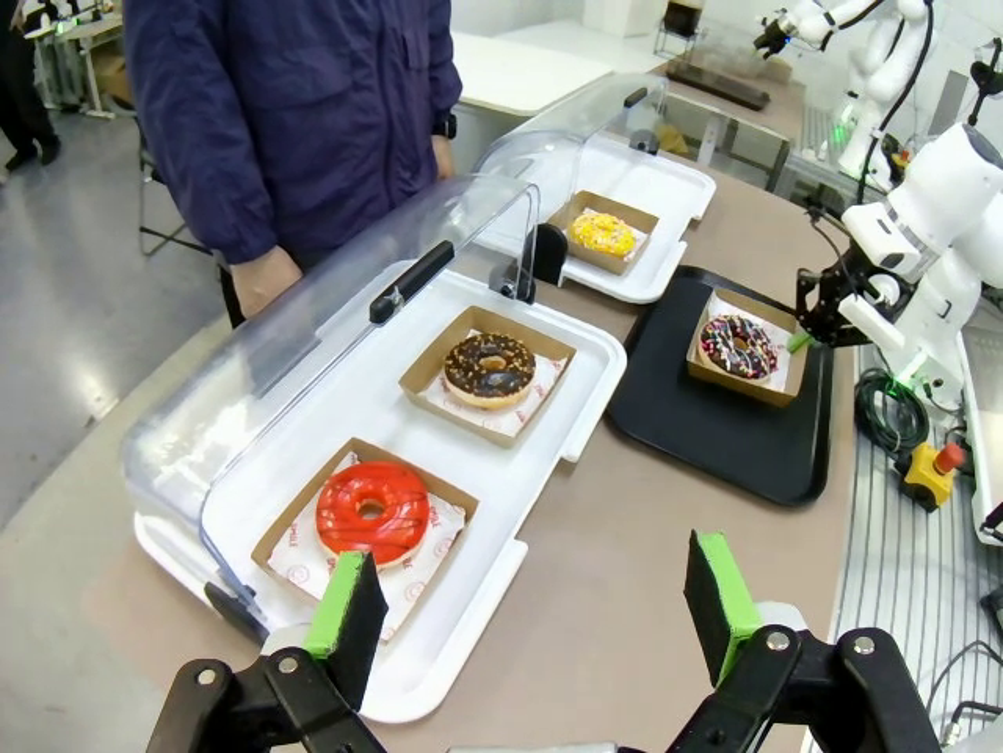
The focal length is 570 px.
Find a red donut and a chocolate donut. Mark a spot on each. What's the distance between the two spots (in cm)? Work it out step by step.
Red donut: pixel (373, 502), depth: about 45.2 cm
Chocolate donut: pixel (489, 369), depth: about 57.0 cm
Offset across the image: about 14.6 cm
Depth offset = 57.0 - 45.2 = 11.8 cm
Distance = sqrt(offset across the image^2 + depth offset^2) = sqrt(14.6^2 + 11.8^2) = 18.8 cm
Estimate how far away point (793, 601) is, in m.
0.447
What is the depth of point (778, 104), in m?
2.049
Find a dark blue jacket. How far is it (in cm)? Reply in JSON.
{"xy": [290, 113], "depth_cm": 55.5}
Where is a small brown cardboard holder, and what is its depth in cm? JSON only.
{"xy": [701, 369], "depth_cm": 60.3}
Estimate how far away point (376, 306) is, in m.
0.351
